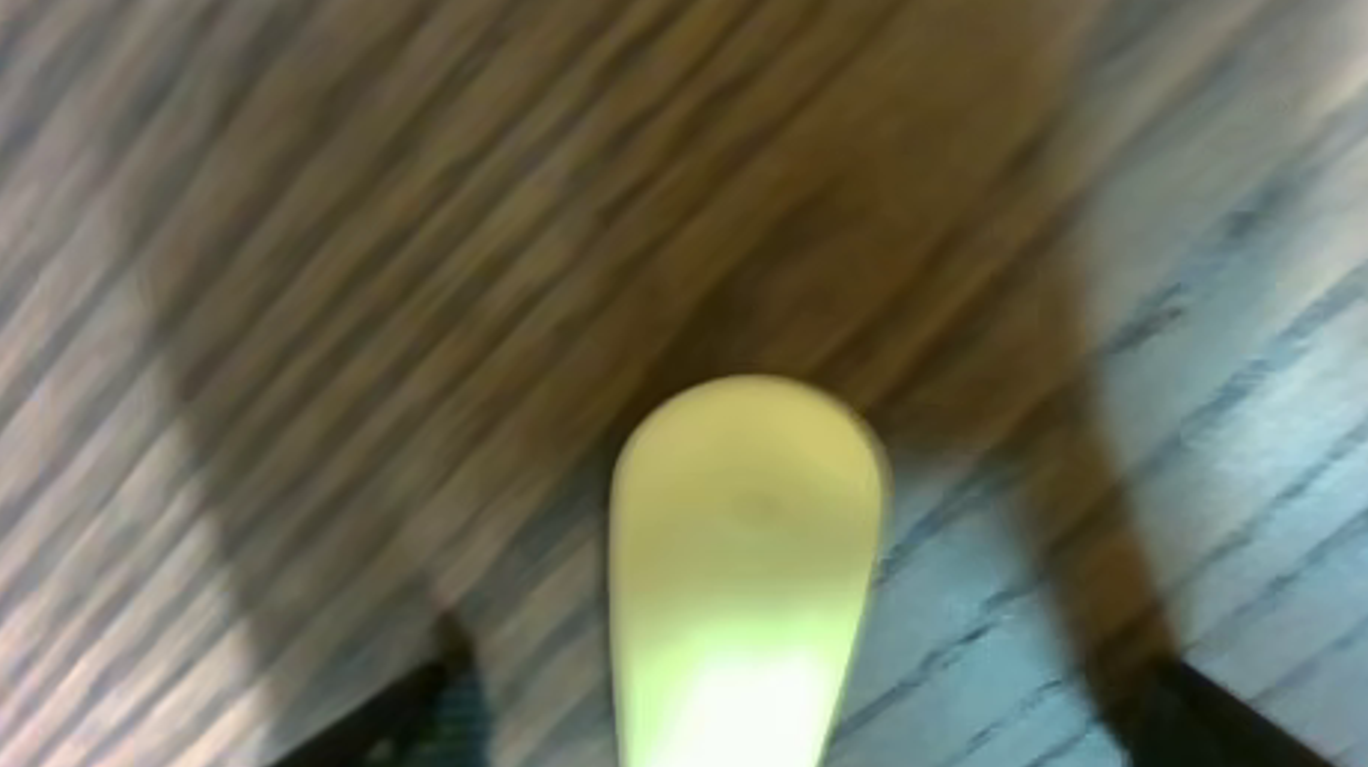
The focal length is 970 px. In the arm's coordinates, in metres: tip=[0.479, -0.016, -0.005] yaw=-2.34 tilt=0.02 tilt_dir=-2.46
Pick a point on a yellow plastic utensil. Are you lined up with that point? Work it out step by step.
Yellow plastic utensil: at (744, 607)
Spot straight below the gripper: (789, 716)
Error right in the picture ≈ -0.003 m
Error up in the picture ≈ 0.018 m
Picture right, in the arm's axes = (cos(yaw), sin(yaw)) = (cos(-2.34), sin(-2.34)) = (-0.696, -0.718)
Picture up, in the arm's axes = (-sin(yaw), cos(yaw)) = (0.718, -0.696)
Move = error right × picture right + error up × picture up = -0.003 × (-0.696, -0.718) + 0.018 × (0.718, -0.696) = (0.015, -0.010) m
Goal = tip + move = (0.479, -0.016) + (0.015, -0.010) = (0.494, -0.026) m
Distance to move = √(0.015² + (-0.010)²) = 0.018 m
Lined up (within 0.02 m)? 0.018 < 0.02, so yes
